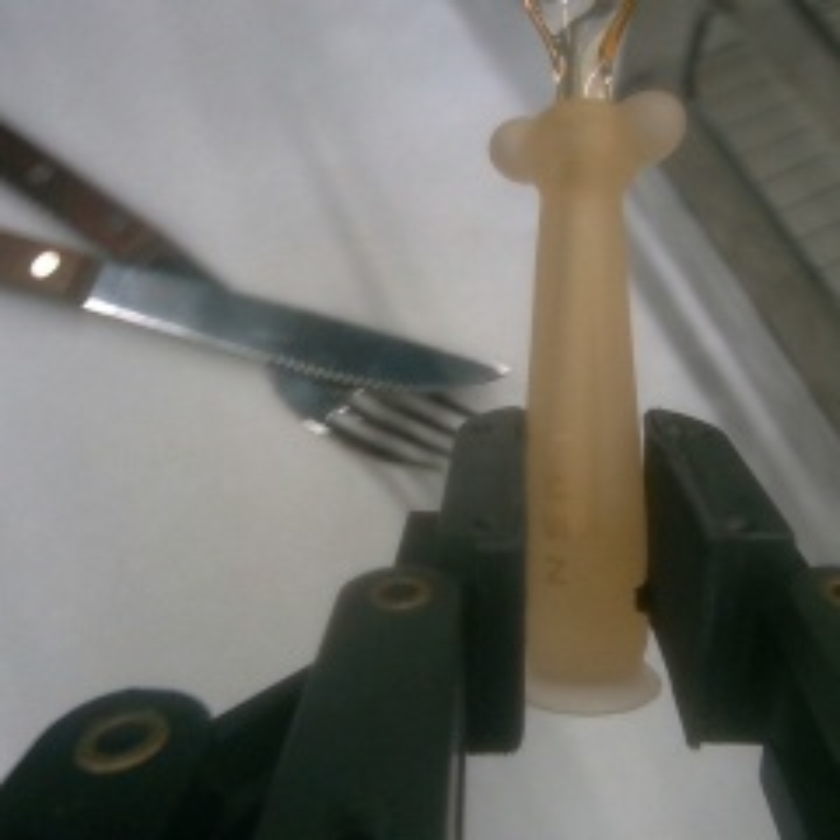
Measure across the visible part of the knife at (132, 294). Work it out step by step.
Real size ≈ 1.4 cm
Edge pixels: (125, 320), (141, 267)
Size in the image = √((141 - 125)² + (320 - 267)²) = 55 px
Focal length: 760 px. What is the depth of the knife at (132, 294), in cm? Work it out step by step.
Distance from the camera = focal length · real size / size in the image = 760 · 1.4 / 55 = 19.3 cm
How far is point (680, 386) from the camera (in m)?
0.193
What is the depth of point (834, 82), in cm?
13.6
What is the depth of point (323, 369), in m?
0.184
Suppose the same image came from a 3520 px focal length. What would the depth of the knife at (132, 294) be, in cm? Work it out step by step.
Distance from the camera = focal length · real size / size in the image = 3520 · 1.4 / 55 = 89.6 cm
